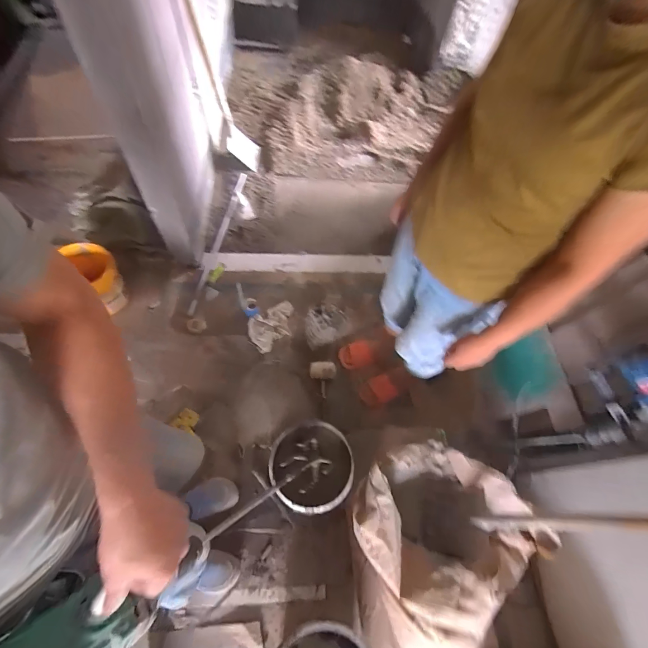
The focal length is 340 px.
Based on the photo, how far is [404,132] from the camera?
2352 mm

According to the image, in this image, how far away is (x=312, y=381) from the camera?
4.551 feet

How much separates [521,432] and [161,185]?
163.1 centimetres

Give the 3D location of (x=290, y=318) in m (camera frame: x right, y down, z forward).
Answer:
(-0.153, -0.024, 1.541)

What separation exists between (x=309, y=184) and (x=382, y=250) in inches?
25.09

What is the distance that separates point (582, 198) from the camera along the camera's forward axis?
51.2 centimetres

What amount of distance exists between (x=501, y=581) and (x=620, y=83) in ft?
4.00

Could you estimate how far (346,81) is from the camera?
2.24 meters

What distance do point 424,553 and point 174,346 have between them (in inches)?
47.06

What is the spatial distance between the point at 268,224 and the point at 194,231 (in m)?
0.38

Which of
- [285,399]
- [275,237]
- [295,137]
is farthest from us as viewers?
[295,137]

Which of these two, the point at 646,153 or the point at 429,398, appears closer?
the point at 646,153

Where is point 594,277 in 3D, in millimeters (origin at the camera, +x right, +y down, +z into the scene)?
(427, -74, 538)

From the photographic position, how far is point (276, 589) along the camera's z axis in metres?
1.09

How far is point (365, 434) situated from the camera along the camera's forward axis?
122.3 centimetres

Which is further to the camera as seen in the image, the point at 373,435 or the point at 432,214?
the point at 373,435

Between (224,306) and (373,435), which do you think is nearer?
(373,435)

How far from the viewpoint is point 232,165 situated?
196.4 centimetres

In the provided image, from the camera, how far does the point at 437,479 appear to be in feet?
3.69

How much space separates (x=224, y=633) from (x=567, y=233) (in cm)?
138.2

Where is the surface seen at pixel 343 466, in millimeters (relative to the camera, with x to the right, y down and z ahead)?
(60, 444, 1060)

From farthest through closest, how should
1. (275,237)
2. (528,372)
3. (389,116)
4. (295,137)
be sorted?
1. (389,116)
2. (295,137)
3. (275,237)
4. (528,372)

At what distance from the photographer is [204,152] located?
5.834ft
